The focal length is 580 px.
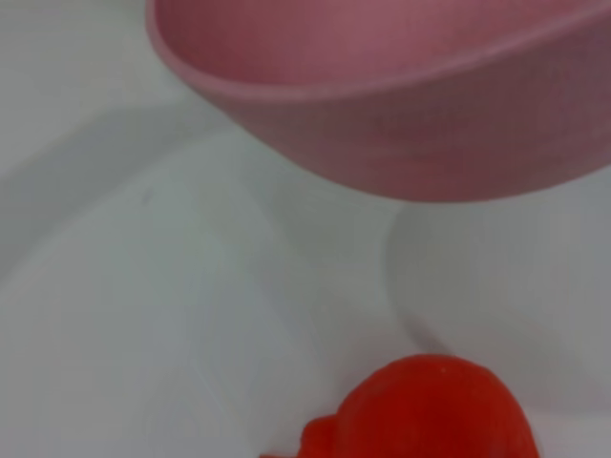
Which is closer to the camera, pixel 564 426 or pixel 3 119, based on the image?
pixel 564 426

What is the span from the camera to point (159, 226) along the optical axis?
26.2cm

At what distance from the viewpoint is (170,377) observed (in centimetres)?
22.8

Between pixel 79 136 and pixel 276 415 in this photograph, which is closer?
pixel 276 415

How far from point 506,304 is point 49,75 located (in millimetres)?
268

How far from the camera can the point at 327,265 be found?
0.240m

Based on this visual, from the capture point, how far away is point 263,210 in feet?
0.840

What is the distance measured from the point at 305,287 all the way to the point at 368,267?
0.027 metres

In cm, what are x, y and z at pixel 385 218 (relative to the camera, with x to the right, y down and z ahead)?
(3.1, -0.5, 24.8)

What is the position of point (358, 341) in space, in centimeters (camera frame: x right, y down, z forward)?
(1.8, 4.3, 22.5)

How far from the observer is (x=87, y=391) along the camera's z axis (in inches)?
9.05

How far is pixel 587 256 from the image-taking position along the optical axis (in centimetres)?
23.3

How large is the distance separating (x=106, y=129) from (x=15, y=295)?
0.306ft

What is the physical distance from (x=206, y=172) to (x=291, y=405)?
0.376ft

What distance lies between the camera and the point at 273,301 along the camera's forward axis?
0.769 ft

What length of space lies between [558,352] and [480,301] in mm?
32

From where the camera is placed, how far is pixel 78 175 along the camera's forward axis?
283mm

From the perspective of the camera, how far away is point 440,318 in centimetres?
22.5

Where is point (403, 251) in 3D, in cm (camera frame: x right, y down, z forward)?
(3.8, 0.9, 24.0)

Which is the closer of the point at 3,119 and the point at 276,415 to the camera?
the point at 276,415

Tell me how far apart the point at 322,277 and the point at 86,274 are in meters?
0.105
